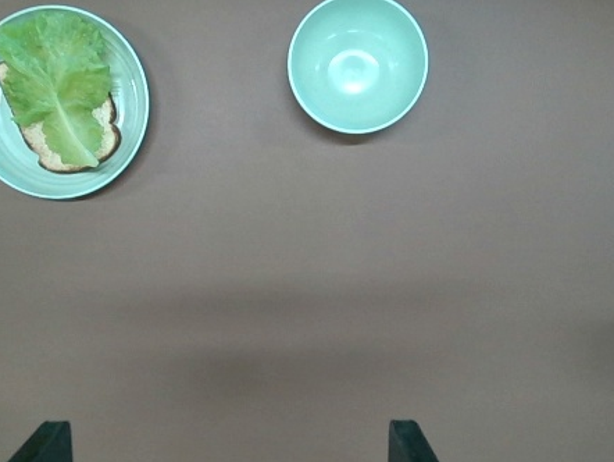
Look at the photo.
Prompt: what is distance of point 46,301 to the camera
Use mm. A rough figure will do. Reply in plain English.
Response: Somewhere near 580 mm.

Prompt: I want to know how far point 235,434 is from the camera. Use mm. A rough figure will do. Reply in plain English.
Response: It's 602 mm away.

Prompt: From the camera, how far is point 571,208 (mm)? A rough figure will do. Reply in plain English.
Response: Around 597 mm.

